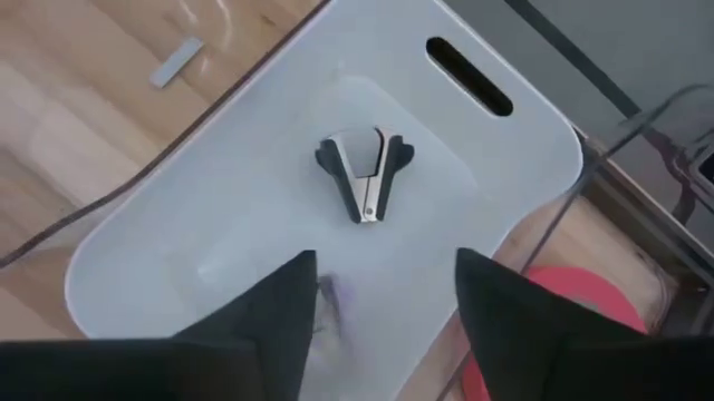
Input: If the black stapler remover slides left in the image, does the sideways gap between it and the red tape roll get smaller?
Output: no
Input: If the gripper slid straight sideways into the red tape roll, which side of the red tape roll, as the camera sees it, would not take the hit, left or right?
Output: right
